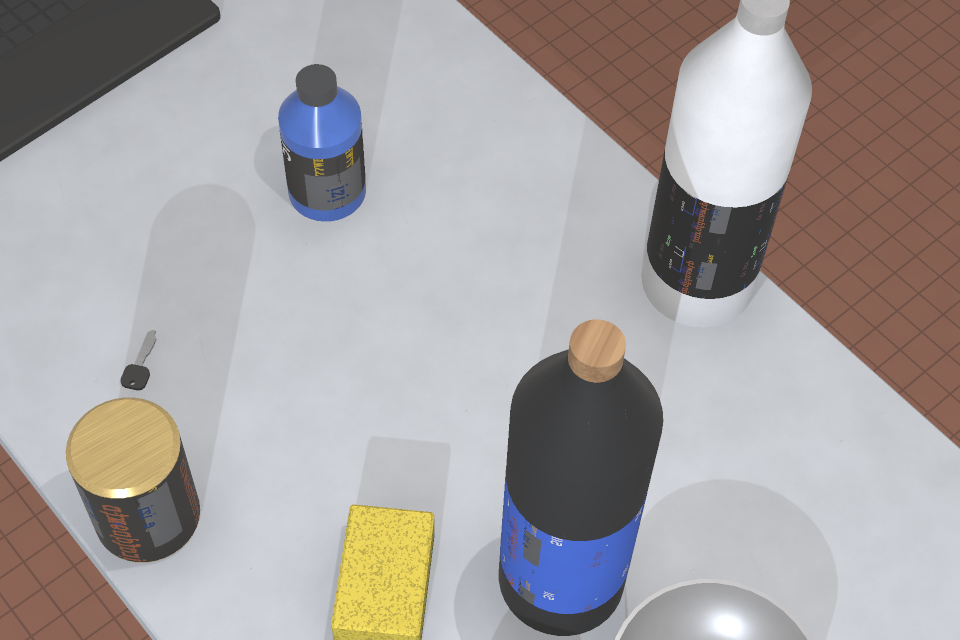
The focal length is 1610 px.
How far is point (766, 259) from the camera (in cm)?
225.5
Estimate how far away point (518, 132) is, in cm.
132.8
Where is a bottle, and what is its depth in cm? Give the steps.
Location: (576, 482)
Edge pixels: (506, 472), (649, 483)
Span in pixels = √((649 − 506)² + (483 − 472)²) = 143 px
True span ≈ 8.4 cm
Distance from the camera = focal length × true span ÷ span in pixels = 1610 × 8.4 ÷ 143 = 94.6 cm
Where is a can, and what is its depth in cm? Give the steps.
Location: (134, 479)
Edge pixels: (81, 497), (187, 462)
Span in pixels = √((187 − 81)² + (497 − 462)²) = 112 px
True span ≈ 7.1 cm
Distance from the camera = focal length × true span ÷ span in pixels = 1610 × 7.1 ÷ 112 = 102.1 cm
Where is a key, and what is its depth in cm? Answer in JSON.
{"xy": [138, 369], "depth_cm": 119.7}
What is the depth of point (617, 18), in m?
2.492
